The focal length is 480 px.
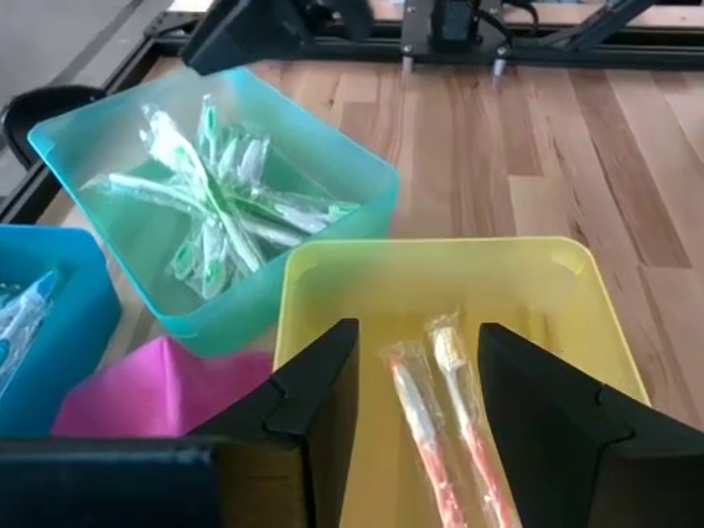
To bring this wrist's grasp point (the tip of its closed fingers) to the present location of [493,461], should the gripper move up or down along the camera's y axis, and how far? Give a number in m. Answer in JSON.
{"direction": "down", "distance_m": 0.090}

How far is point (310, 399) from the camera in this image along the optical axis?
0.069 m

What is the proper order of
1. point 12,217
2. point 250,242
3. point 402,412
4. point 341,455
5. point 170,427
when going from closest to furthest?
point 341,455 → point 170,427 → point 402,412 → point 250,242 → point 12,217

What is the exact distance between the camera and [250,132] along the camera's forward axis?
438mm

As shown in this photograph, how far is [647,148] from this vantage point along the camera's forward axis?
0.442 meters

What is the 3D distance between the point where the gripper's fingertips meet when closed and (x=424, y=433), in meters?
0.181

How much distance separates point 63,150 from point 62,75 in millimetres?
2435

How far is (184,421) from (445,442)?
0.470 ft

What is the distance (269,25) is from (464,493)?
0.306 m

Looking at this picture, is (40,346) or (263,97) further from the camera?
(263,97)

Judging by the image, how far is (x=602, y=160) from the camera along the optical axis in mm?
435

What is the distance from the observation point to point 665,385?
0.290m

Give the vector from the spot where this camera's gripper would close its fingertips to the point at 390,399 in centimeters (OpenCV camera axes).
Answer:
(0.9, 6.5, 18.6)

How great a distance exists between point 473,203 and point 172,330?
0.859ft

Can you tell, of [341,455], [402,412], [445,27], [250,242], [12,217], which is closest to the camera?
[341,455]

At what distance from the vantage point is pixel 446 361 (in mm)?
295

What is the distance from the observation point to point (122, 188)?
373 mm

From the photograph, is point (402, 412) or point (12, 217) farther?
point (12, 217)

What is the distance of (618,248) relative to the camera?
14.36 inches

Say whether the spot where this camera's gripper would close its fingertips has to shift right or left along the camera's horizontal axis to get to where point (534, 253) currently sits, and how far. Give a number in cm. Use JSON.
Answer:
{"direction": "right", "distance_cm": 9.9}

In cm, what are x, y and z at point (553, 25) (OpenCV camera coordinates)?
(24.5, -28.9, 56.3)

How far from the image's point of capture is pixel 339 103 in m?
0.516

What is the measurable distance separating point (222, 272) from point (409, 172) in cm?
19.7

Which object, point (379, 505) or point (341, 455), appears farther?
point (379, 505)

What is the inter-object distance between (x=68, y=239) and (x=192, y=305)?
89 mm

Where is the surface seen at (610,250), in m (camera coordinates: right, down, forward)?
(0.205, -0.011, 0.364)

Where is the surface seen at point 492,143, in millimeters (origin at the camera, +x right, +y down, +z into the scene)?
(138, -119, 460)
